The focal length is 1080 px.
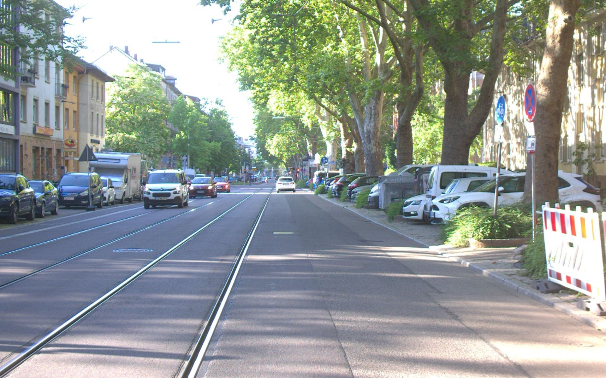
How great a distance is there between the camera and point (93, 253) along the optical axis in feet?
69.0

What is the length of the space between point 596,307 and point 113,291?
6082 mm

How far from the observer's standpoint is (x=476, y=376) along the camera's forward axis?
829 centimetres

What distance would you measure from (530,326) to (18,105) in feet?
189

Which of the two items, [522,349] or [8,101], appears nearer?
[522,349]

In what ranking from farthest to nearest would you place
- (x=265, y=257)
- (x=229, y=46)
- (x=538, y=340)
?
(x=229, y=46) > (x=265, y=257) > (x=538, y=340)

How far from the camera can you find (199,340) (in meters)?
10.0

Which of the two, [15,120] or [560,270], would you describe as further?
[15,120]

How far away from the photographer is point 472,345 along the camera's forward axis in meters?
9.97

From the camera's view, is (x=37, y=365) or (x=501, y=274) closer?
(x=37, y=365)

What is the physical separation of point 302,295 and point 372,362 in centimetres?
477

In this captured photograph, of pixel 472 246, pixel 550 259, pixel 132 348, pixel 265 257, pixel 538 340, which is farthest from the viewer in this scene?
pixel 472 246

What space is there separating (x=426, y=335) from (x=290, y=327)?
135 centimetres

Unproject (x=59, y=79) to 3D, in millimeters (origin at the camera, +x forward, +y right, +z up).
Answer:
(76050, -16997, 7389)

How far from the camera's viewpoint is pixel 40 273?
16.5m

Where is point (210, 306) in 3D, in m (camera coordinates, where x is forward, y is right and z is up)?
(12.39, -1.03, -1.38)

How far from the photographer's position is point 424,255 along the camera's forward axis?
69.6 feet

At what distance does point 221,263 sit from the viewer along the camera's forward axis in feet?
60.5

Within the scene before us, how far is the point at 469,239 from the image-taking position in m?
22.2

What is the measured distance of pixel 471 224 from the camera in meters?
22.5

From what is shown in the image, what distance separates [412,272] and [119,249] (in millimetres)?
7169

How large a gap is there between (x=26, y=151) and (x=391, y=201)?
107 ft

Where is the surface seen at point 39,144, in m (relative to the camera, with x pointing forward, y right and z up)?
(69.76, -16.83, 2.62)
